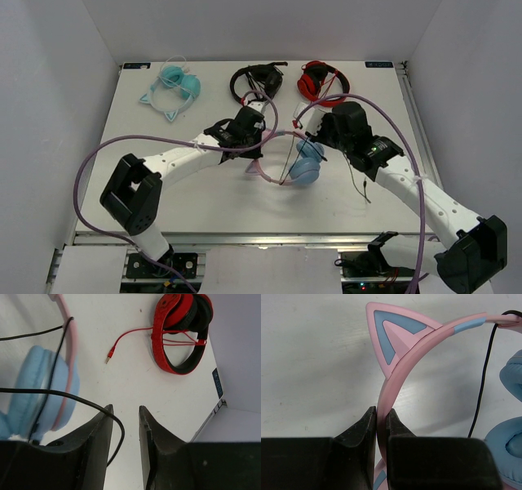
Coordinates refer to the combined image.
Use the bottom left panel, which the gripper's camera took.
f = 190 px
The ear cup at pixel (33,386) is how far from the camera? The ear cup at pixel (33,386) sits about 15.2 cm away.
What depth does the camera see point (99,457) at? The camera is 9.3 cm from point (99,457).
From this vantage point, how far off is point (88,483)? It's about 7.3 cm away.
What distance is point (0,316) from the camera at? About 25.0 cm.
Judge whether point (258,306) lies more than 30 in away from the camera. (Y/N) N
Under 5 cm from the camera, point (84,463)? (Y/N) N
